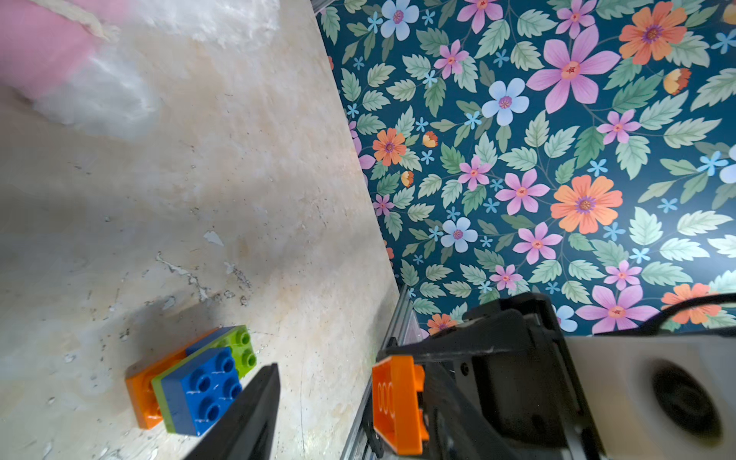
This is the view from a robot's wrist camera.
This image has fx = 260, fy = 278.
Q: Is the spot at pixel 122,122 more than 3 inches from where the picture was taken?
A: Yes.
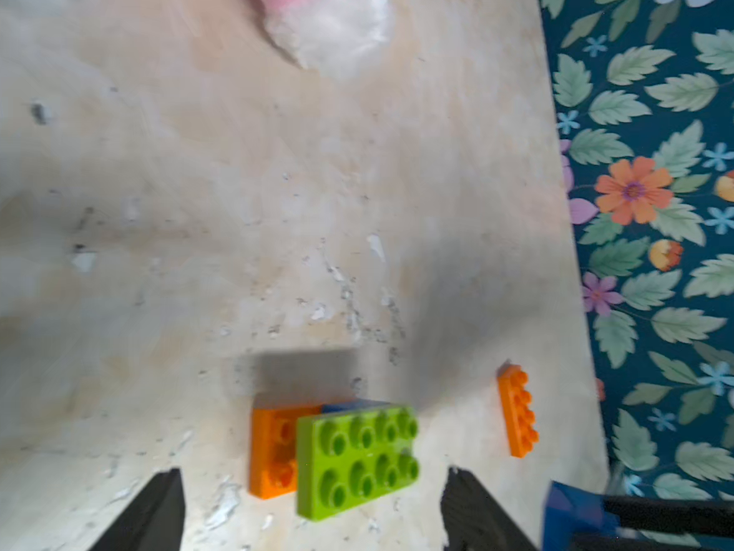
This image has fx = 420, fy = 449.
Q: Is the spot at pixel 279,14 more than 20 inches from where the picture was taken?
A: No.
